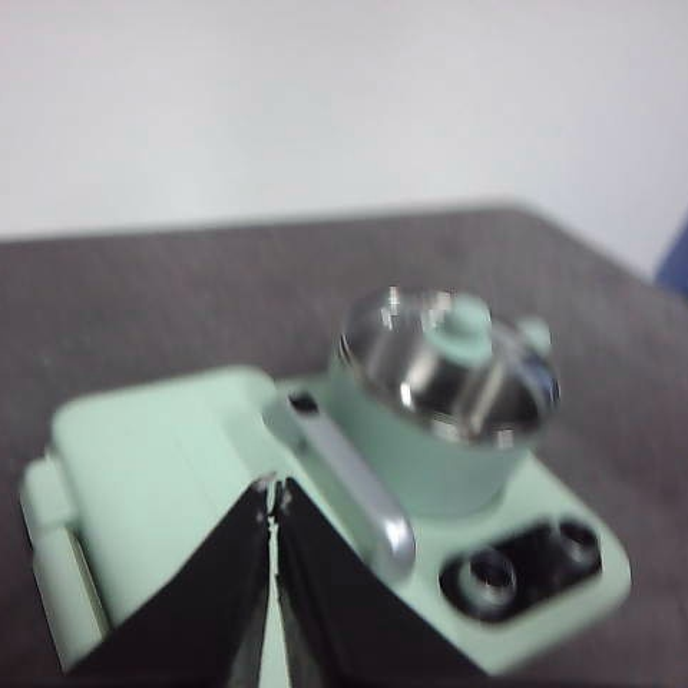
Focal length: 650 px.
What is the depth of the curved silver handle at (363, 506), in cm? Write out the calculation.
Physical size ≈ 12.8 cm
Opposite edges: (283, 397), (410, 570)
Size in the image = √((410 - 283)² + (570 - 397)²) = 215 px
Distance from the camera = focal length × physical size / size in the image = 650 × 12.8 / 215 = 38.7 cm
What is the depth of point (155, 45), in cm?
69.1
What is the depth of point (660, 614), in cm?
49.7
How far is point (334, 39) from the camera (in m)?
0.798
